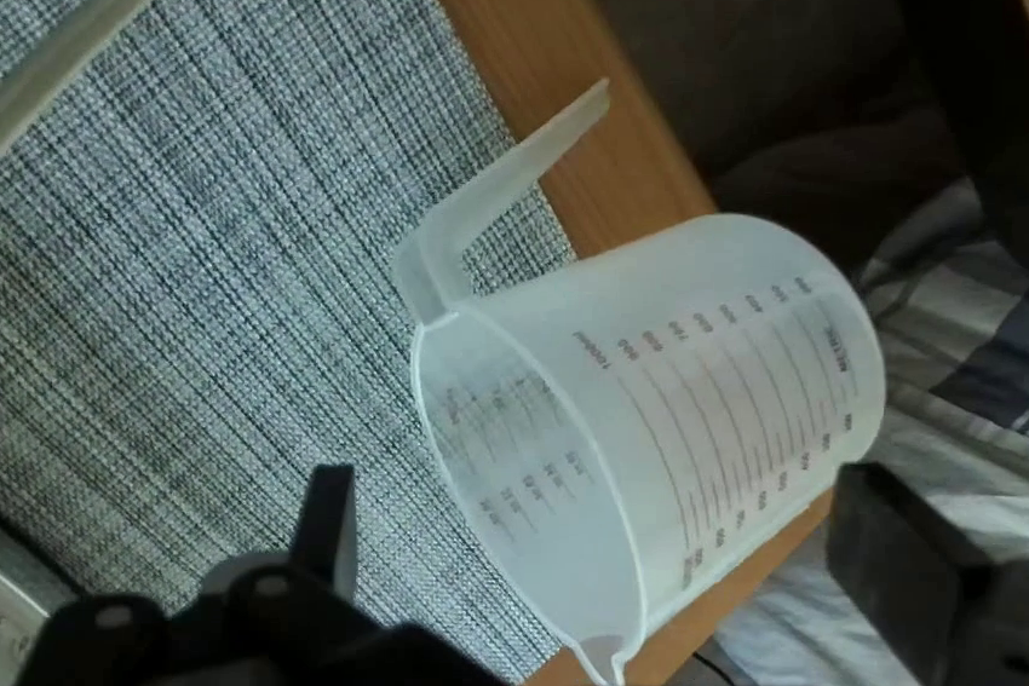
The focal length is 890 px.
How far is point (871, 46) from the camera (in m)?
1.139
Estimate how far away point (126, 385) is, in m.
0.294
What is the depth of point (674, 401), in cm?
24.2
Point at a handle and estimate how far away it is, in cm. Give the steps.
Position in the image: (431, 283)
Endpoints: (405, 303), (605, 79)
Apparent size = sqrt((605 - 405)^2 + (303 - 79)^2) = 300 px
True size: about 10.7 cm
Distance = focal length * true size / apparent size = 890 * 10.7 / 300 = 31.7 cm
